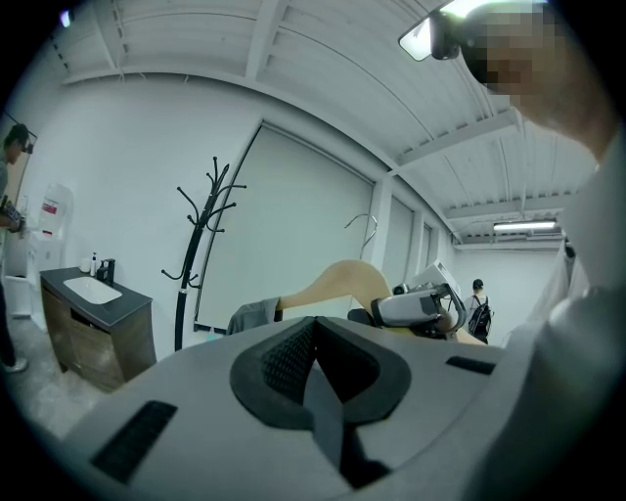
Quick one: depth of the spot at x=245, y=348?
A) 6 cm
B) 13 cm
A)
Check whether the distance from the camera to the spot at x=288, y=128 is below 80 cm.
A) Yes
B) No
B)
Say how far the spot at x=232, y=189 is from the spot at x=315, y=204.
A) 80 cm
B) 153 cm
A)
